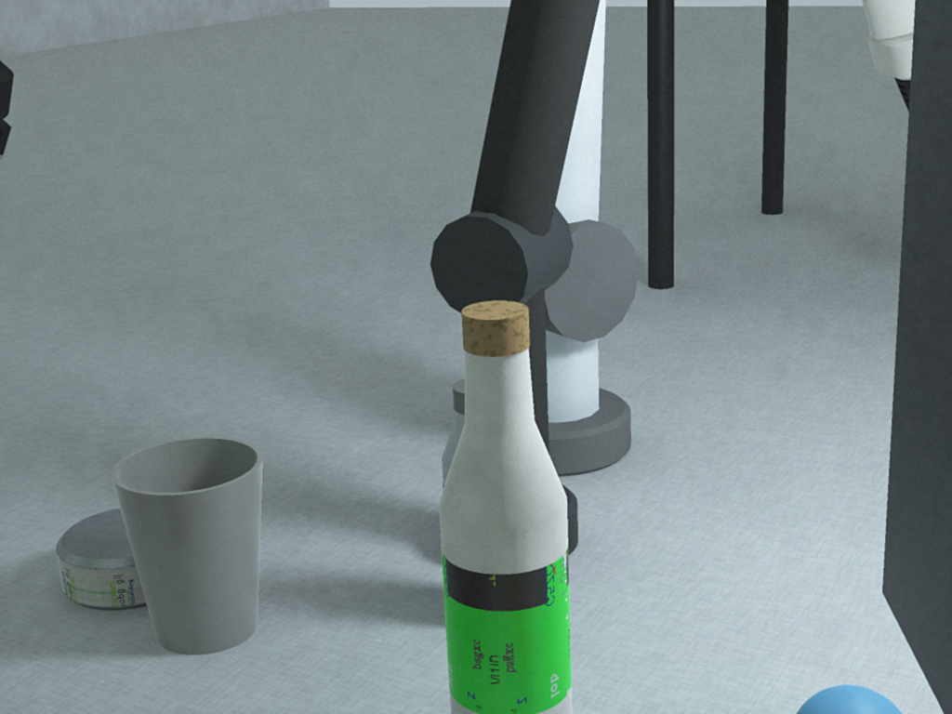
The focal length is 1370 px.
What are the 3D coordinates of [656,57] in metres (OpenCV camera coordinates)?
(0.184, -0.306, 1.398)

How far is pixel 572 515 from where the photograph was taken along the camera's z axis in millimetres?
877

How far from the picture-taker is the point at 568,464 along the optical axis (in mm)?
1003

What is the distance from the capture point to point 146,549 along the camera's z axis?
0.77 m

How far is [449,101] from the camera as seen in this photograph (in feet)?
9.60

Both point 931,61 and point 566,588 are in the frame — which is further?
point 566,588

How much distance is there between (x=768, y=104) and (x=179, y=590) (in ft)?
3.94

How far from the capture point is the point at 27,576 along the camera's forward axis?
89.4cm

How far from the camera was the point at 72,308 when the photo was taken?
1505 millimetres

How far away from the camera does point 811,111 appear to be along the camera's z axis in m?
2.59

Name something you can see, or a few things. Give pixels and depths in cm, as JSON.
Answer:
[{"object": "bottle", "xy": [504, 535], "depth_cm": 61.5}]

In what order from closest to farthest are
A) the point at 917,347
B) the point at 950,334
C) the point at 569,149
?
the point at 950,334
the point at 917,347
the point at 569,149

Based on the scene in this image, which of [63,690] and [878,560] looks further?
[878,560]

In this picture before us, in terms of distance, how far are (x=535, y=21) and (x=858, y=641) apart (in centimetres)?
39.1

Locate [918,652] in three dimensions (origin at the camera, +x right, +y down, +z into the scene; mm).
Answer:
(165, 110, 510)

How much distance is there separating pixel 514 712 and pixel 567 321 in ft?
1.26

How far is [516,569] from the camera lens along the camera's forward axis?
0.62 metres

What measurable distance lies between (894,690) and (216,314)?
91.2 centimetres
